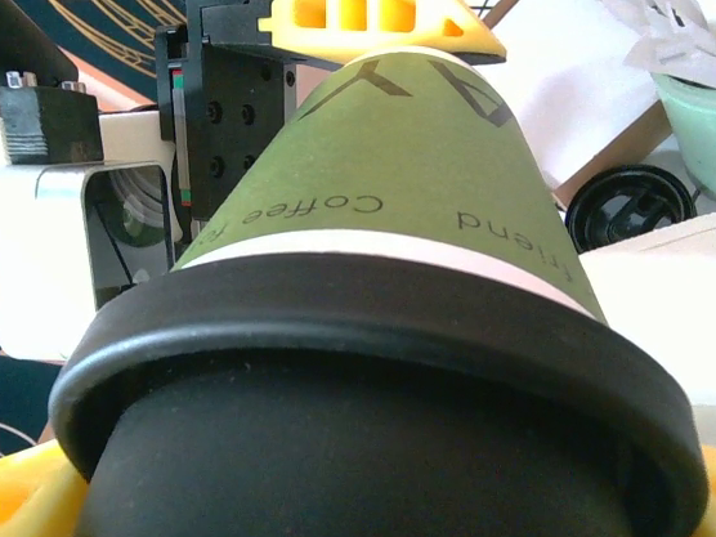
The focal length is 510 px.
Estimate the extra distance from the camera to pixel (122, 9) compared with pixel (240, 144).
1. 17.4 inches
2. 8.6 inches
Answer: 1.
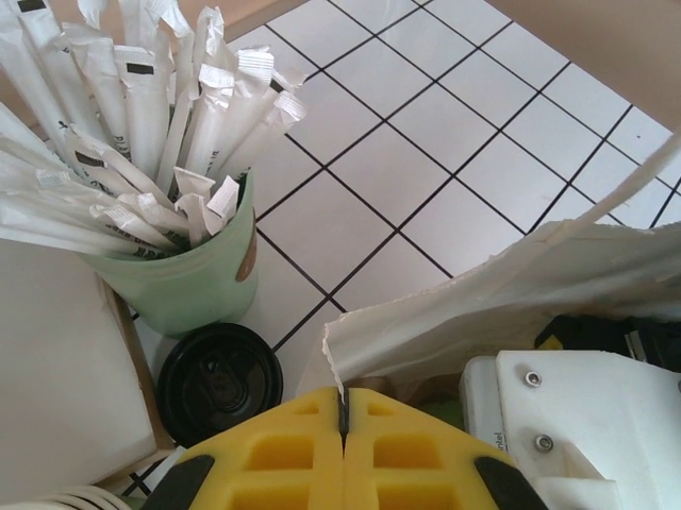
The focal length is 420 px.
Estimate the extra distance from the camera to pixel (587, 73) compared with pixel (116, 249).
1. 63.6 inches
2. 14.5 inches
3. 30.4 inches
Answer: 2.
